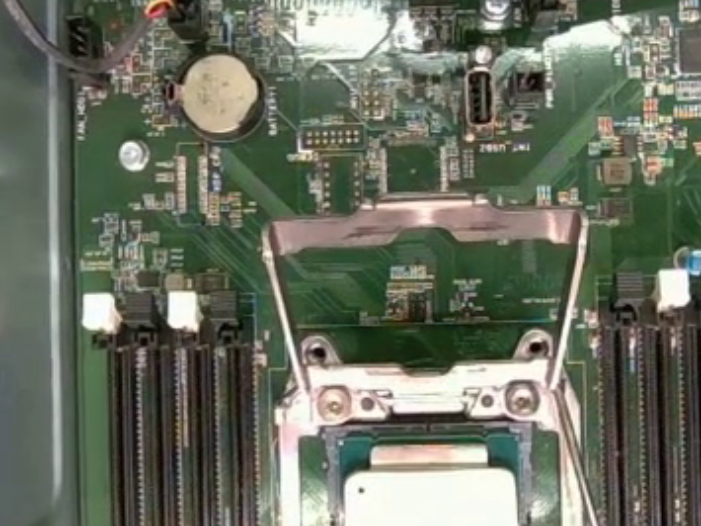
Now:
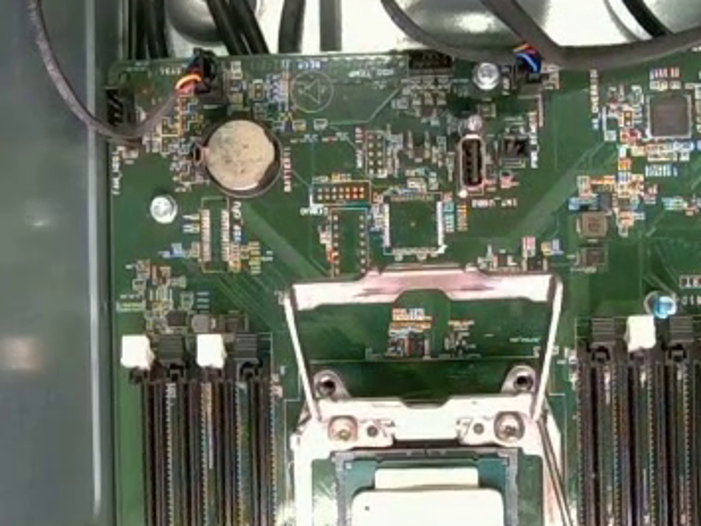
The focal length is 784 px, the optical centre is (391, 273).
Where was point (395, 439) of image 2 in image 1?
[394, 413]
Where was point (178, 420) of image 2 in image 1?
[149, 391]
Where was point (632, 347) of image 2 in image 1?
[663, 306]
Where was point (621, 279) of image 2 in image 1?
[647, 233]
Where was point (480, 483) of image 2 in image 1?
[490, 462]
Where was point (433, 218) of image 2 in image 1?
[436, 164]
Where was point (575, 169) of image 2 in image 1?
[595, 109]
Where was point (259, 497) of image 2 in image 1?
[240, 478]
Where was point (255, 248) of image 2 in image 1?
[236, 198]
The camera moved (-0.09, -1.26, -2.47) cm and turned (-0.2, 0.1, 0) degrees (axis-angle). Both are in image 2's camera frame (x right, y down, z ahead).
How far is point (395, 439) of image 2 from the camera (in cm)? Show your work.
In image 1: (394, 413)
Lens distortion: small
Corrected for the turn = (394, 413) rotated by (0.2, -0.1, 0) degrees = (393, 410)
Disparity in y = 410 - 439 = -29 px
Pixels from centre = 410 - 273 = 137 px
Depth = (focal length · move down - pixels from centre · move ahead) / disparity = (784 · (-1.26) - 137 · (-2.47)) / (-29) = (-987.84 - (-338.39)) / (-29) = -649.45 / (-29) = 22.4 cm
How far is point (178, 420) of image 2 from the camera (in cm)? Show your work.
In image 1: (149, 391)
Lens distortion: small
Corrected for the turn = (149, 391) rotated by (0.2, -0.1, 0) degrees = (148, 388)
Disparity in y = 388 - 420 = -32 px
Pixels from centre = 388 - 273 = 115 px
Depth = (focal length · move down - pixels from centre · move ahead) / disparity = (784 · (-1.26) - 115 · (-2.47)) / (-32) = (-987.84 - (-284.05)) / (-32) = -703.79 / (-32) = 22.0 cm
